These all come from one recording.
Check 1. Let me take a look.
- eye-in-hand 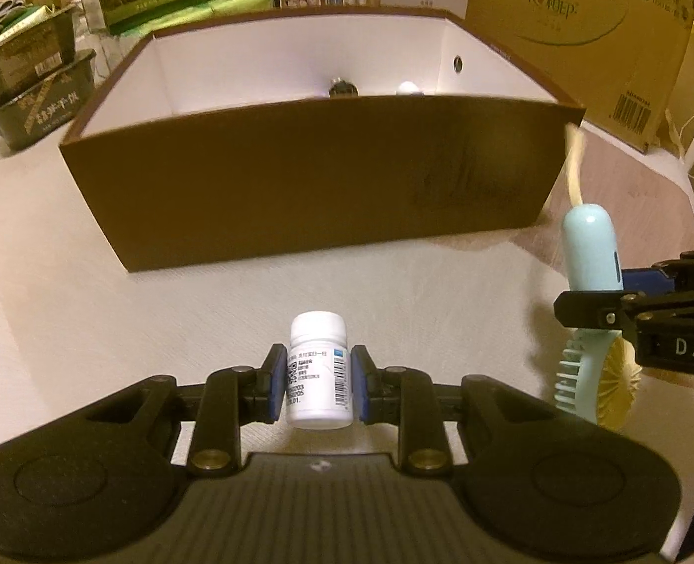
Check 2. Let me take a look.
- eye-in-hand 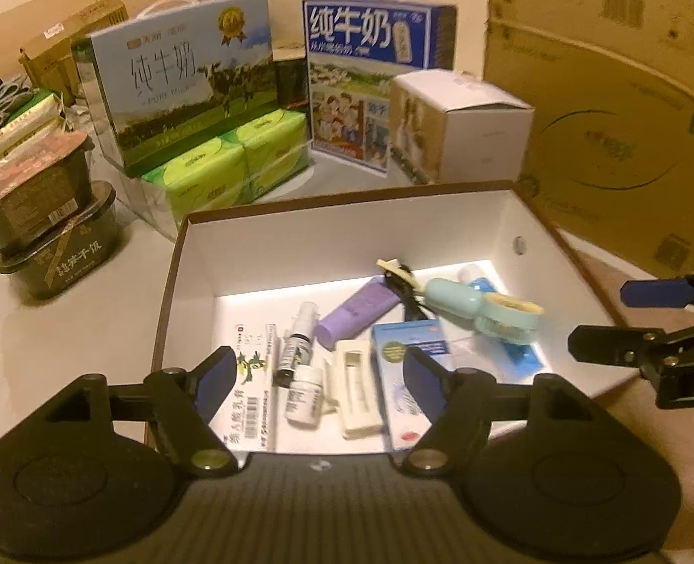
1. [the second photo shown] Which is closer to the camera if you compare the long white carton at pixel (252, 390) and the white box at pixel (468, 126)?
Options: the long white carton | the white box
the long white carton
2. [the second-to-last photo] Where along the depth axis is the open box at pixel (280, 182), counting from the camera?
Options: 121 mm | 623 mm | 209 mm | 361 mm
209 mm
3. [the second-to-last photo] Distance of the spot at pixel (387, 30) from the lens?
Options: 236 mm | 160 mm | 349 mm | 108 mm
349 mm
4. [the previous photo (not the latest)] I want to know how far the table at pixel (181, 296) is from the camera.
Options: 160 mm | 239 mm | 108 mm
239 mm
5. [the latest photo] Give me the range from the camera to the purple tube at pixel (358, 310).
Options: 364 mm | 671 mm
364 mm
